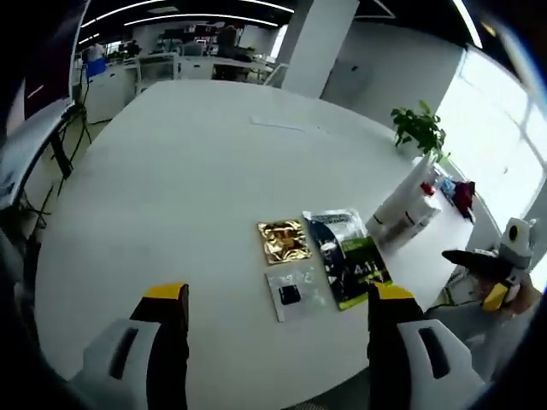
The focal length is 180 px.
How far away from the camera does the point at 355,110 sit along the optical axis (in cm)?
257.1

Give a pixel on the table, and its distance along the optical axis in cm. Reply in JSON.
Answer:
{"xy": [172, 172], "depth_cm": 26.4}

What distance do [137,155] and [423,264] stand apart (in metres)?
0.633

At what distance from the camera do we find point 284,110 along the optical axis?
2.021ft

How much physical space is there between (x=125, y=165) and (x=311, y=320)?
0.386m

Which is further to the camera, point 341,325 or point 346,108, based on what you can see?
point 346,108

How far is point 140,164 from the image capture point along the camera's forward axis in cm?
25.3

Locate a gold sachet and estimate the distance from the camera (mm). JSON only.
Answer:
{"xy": [283, 240], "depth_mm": 239}

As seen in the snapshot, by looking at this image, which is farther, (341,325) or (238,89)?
(238,89)

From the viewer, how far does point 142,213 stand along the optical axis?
19.9 cm

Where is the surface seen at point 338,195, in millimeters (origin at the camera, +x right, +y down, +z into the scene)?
(121, -19, 344)

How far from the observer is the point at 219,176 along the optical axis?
0.287m

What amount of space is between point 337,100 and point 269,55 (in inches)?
96.04

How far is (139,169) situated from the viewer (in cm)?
24.5

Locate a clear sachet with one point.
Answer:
(296, 289)

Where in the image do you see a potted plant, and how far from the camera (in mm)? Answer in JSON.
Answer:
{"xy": [418, 128], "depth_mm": 659}

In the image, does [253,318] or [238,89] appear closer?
[253,318]

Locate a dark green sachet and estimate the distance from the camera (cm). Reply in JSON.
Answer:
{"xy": [346, 256], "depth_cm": 24.4}

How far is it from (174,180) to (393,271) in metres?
0.395

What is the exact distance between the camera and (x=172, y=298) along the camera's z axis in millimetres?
77

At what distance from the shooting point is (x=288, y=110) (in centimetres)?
63.0

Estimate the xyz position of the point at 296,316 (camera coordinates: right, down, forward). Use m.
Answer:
(0.021, 0.125, 0.174)
